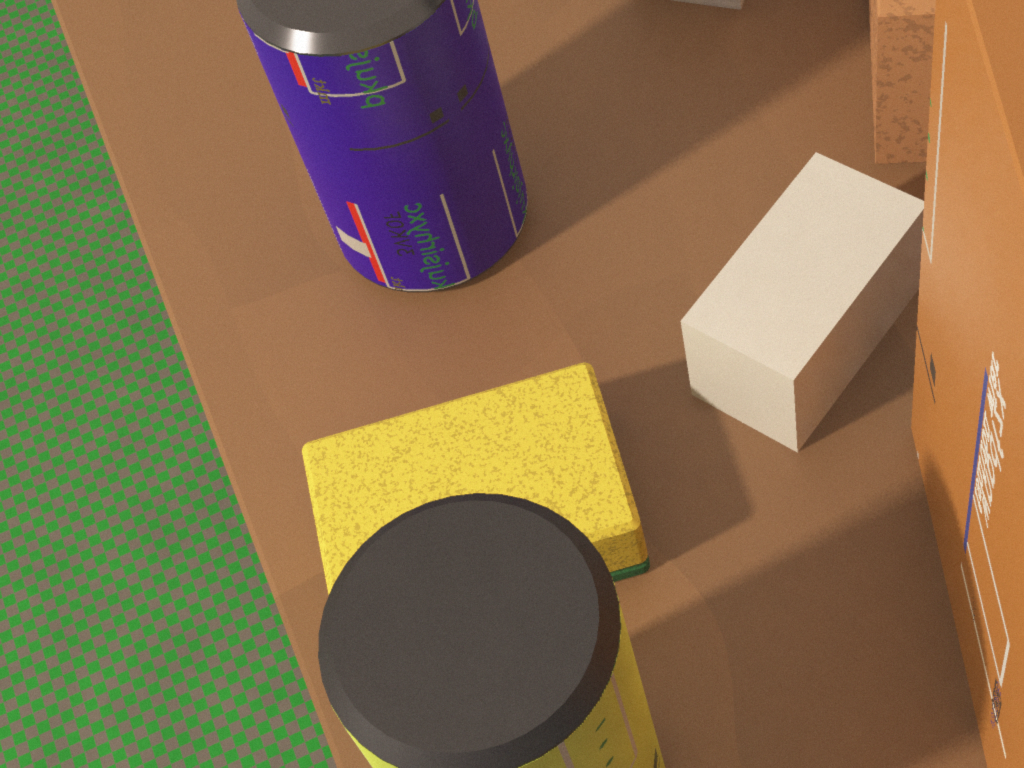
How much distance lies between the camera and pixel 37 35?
194.2 centimetres

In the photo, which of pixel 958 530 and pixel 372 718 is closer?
pixel 372 718

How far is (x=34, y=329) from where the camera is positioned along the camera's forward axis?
1714mm

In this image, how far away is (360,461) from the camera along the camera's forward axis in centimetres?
49.3

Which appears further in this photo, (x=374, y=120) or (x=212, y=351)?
(x=212, y=351)

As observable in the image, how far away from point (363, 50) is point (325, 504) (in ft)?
0.423

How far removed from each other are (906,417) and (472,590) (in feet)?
0.634

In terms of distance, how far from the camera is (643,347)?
534mm

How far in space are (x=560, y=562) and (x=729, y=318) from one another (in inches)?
5.70

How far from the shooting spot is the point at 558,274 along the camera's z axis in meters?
0.555

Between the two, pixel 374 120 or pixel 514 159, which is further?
pixel 514 159

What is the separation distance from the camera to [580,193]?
57.1cm

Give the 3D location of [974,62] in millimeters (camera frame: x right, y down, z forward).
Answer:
(88, -61, 322)

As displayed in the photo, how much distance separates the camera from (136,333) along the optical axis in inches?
66.49

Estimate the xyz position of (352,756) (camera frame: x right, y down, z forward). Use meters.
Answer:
(-0.045, 0.105, 0.478)

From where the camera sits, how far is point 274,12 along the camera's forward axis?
18.37 inches

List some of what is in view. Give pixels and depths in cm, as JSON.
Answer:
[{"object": "block", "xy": [805, 300], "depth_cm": 48.4}]

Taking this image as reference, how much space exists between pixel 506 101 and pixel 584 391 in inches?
5.85
